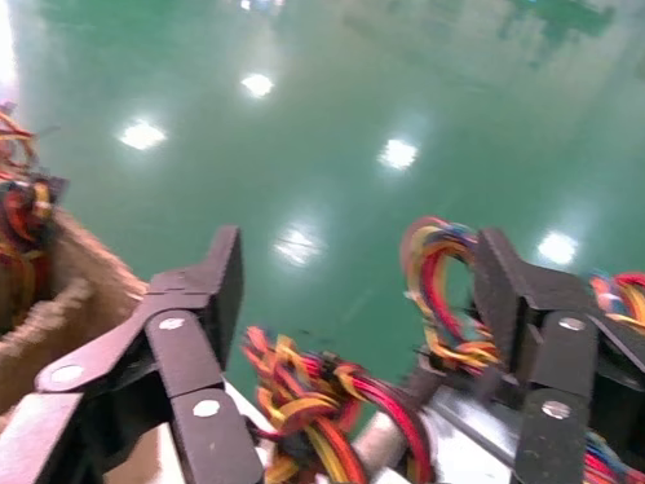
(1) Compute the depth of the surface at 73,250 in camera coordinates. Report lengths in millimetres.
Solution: I'd say 464 mm.
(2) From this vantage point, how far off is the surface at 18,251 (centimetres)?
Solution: Maybe 45.6 cm.
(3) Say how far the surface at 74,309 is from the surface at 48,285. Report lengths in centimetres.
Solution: My estimate is 6.6 cm.
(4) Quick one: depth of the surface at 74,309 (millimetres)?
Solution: 454 mm.
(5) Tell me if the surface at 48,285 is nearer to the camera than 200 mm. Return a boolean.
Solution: false
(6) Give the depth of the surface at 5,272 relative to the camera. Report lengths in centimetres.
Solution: The surface at 5,272 sits about 47.5 cm away.
